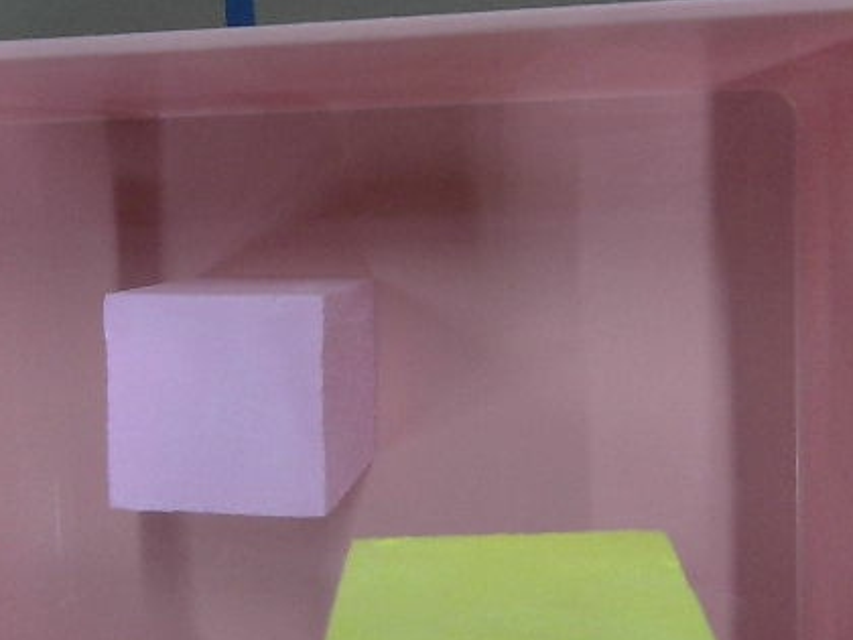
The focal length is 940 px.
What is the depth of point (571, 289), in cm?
30.0
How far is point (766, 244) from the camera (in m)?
0.290
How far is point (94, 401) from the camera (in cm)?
32.7
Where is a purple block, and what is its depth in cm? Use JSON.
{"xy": [242, 378], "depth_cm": 25.3}
